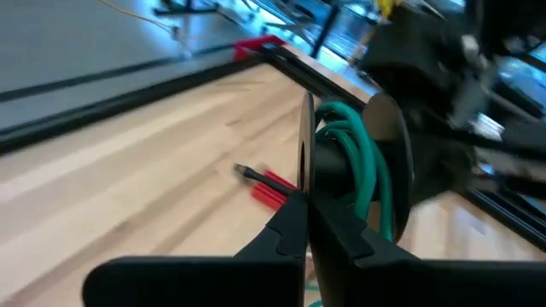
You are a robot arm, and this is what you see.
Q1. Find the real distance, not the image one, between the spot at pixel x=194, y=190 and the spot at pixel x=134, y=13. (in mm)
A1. The distance is about 2703 millimeters.

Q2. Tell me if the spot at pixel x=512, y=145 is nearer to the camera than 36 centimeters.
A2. Yes

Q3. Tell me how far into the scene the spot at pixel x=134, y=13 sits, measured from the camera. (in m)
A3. The camera is 2.415 meters from the spot at pixel x=134, y=13.

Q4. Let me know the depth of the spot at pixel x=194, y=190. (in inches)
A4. The camera is 13.6 inches from the spot at pixel x=194, y=190.

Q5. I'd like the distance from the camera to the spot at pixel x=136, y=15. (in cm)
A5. 240.9 centimeters from the camera.

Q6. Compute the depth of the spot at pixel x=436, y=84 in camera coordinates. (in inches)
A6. It's about 6.9 inches away.

